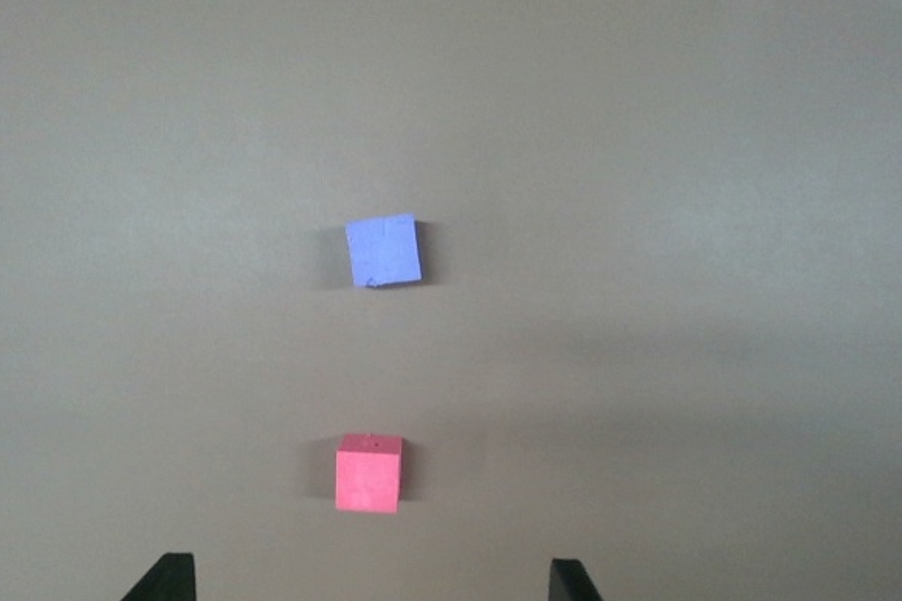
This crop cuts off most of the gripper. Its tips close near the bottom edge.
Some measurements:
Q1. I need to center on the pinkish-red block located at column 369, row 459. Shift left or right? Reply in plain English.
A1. The pinkish-red block located at column 369, row 459 lies to the gripper's left.

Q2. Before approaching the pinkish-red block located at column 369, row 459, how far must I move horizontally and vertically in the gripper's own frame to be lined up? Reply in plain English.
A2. To line the gripper up with the pinkish-red block located at column 369, row 459 in its own frame, it should move 3.0 centimeters to the left and 6.2 centimeters down.

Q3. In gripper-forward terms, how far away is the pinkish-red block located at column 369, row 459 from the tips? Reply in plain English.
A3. The approach depth from the fingertips to the pinkish-red block located at column 369, row 459 is about 40.5 centimeters.

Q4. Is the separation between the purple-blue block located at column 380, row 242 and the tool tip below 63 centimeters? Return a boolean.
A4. True

